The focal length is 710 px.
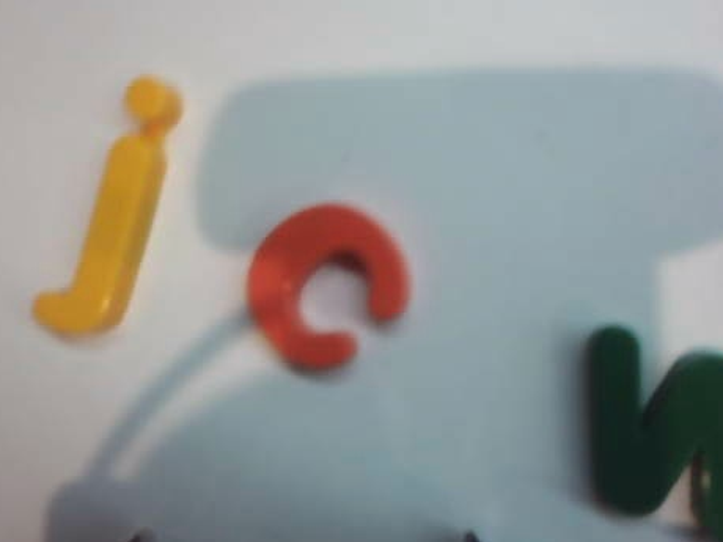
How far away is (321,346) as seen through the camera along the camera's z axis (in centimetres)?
10.3

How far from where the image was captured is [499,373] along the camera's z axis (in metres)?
0.102

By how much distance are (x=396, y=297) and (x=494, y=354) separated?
1.6 centimetres

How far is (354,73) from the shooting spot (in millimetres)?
108

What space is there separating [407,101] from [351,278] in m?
0.028

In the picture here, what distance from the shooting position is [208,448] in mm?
110

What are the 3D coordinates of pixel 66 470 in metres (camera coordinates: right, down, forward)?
(-0.046, 0.031, 0.114)

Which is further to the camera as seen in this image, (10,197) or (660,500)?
(10,197)

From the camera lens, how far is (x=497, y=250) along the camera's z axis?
103 millimetres

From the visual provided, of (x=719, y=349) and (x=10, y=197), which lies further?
(x=10, y=197)

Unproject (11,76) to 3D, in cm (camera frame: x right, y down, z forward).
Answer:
(-5.7, -3.2, 11.8)

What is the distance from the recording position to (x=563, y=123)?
102 millimetres

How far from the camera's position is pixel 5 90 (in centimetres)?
11.8

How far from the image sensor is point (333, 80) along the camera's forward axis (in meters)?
0.109

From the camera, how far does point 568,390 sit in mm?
100

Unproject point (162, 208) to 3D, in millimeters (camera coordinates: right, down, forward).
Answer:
(-31, -10, 113)

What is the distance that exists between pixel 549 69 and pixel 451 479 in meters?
0.061

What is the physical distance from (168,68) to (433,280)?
53mm

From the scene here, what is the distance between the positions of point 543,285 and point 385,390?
2.7cm
